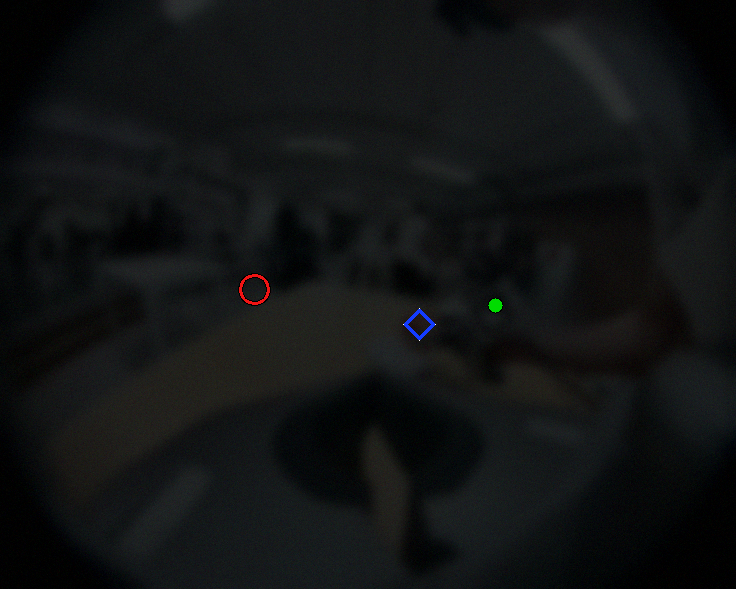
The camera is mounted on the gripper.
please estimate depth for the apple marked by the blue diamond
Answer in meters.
0.31 meters
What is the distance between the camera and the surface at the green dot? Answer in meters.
0.22 meters
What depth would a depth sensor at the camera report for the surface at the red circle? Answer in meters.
2.75 meters
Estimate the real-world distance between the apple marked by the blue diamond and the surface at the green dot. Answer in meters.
0.14 meters
